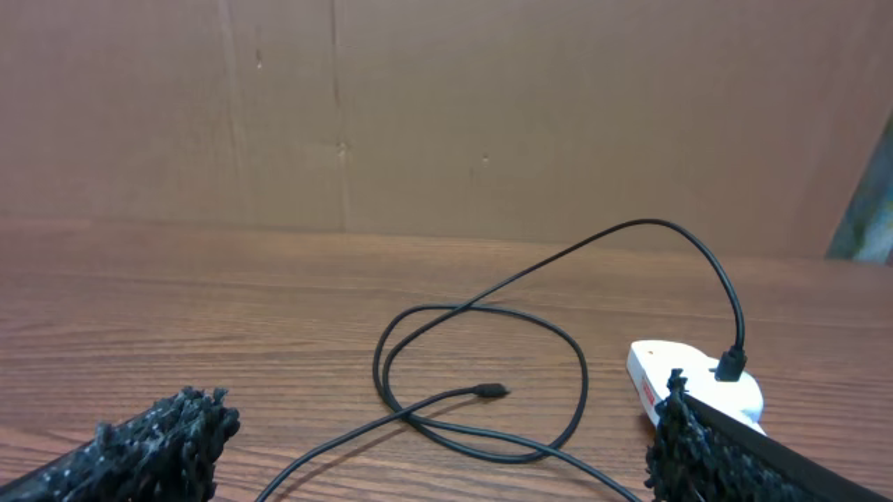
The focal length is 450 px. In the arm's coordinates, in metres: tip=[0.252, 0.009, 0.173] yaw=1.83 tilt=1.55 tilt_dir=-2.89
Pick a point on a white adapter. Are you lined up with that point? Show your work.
White adapter: pixel (733, 398)
Where the gripper would land if lowered straight down: below the image
Gap right in the image: about 0.189 m
Gap up in the image: about 0.146 m
Image right, in the arm's axes = (cos(yaw), sin(yaw)) = (cos(1.83), sin(1.83)) = (-0.256, 0.967)
Image up, in the arm's axes = (-sin(yaw), cos(yaw)) = (-0.967, -0.256)
Move = gap right * image right + gap up * image up = 0.189 * (-0.256, 0.967) + 0.146 * (-0.967, -0.256) = (-0.190, 0.145) m
Target = tip + move = (0.252, 0.009) + (-0.190, 0.145) = (0.062, 0.154) m
Length of the move = sqrt((-0.190)^2 + 0.145^2) = 0.239 m
Lined up (within 0.02 m)? 0.239 >= 0.02, so no
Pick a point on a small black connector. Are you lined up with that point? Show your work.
Small black connector: pixel (733, 360)
Where the gripper would land if lowered straight down: below the image
Gap right in the image: about 0.190 m
Gap up in the image: about 0.160 m
Image right, in the arm's axes = (cos(yaw), sin(yaw)) = (cos(1.83), sin(1.83)) = (-0.256, 0.967)
Image up, in the arm's axes = (-sin(yaw), cos(yaw)) = (-0.967, -0.256)
Move = gap right * image right + gap up * image up = 0.190 * (-0.256, 0.967) + 0.160 * (-0.967, -0.256) = (-0.203, 0.143) m
Target = tip + move = (0.252, 0.009) + (-0.203, 0.143) = (0.049, 0.152) m
Length of the move = sqrt((-0.203)^2 + 0.143^2) = 0.248 m
Lined up (within 0.02 m)? 0.248 >= 0.02, so no
